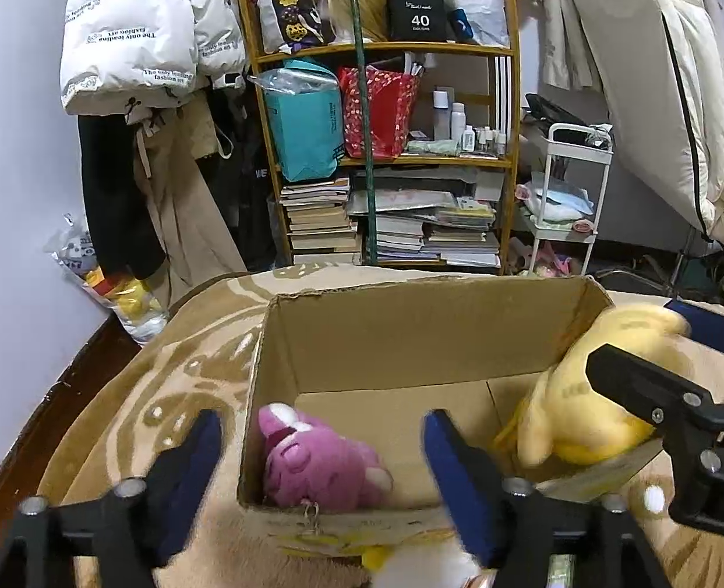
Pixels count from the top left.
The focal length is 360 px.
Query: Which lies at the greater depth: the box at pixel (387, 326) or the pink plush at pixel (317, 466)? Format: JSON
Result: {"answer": "box"}
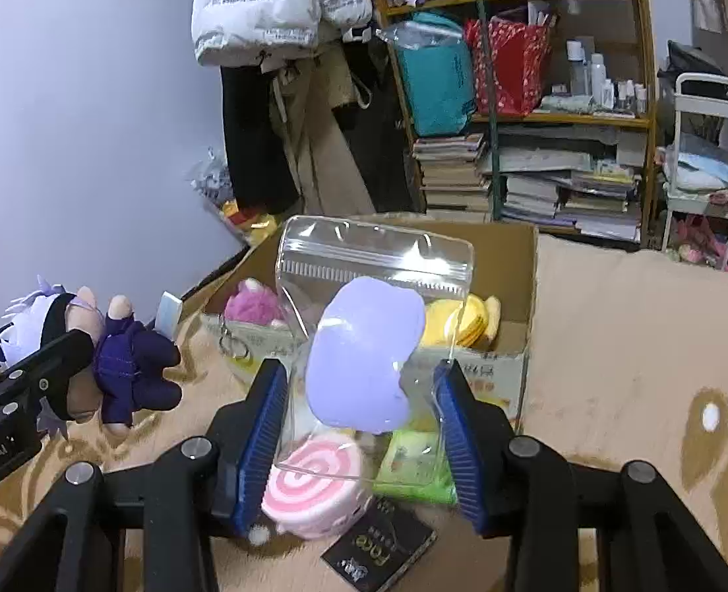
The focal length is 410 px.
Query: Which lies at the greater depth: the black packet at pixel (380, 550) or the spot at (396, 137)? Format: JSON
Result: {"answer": "spot at (396, 137)"}
